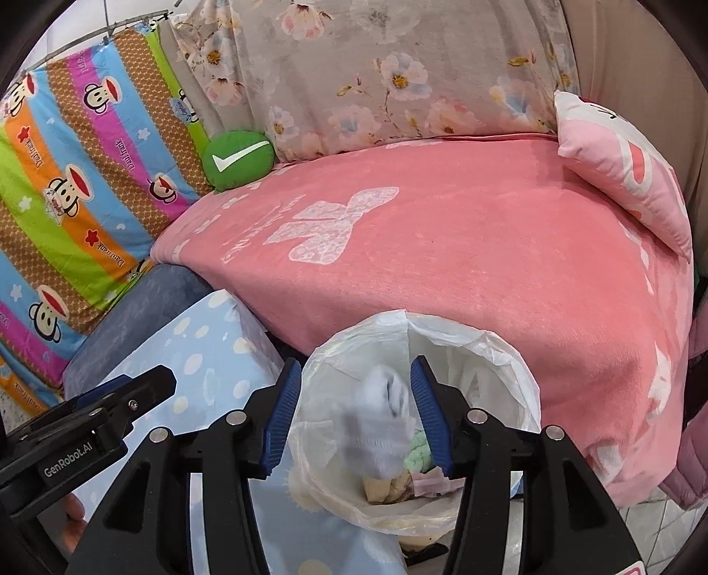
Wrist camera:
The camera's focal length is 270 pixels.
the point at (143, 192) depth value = 82 cm
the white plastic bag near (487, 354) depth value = 26 cm
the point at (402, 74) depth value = 62 cm
